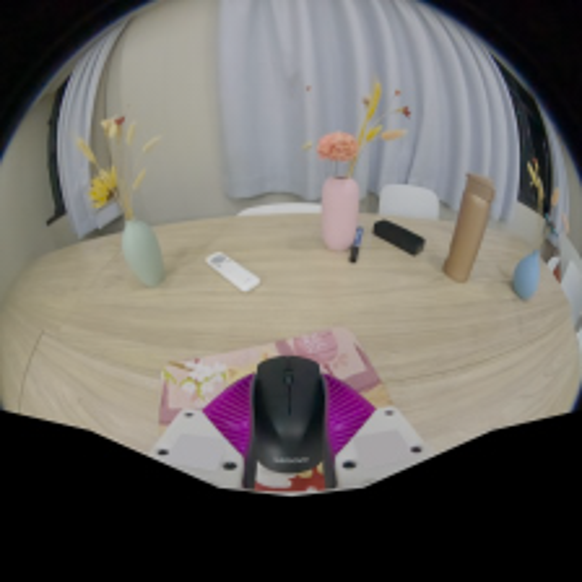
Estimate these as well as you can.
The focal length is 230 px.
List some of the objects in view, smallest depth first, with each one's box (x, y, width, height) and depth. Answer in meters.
- pink floral mouse pad: [158, 327, 234, 164]; 0.235 m
- orange flower: [317, 133, 42, 28]; 0.284 m
- brown bottle: [444, 174, 52, 109]; 0.324 m
- green vase: [122, 218, 42, 68]; 0.328 m
- pink vase: [322, 177, 37, 75]; 0.364 m
- white remote control: [205, 252, 55, 39]; 0.409 m
- black case: [374, 221, 50, 34]; 0.466 m
- white chair: [236, 203, 86, 13]; 0.654 m
- white chair: [379, 184, 60, 34]; 0.879 m

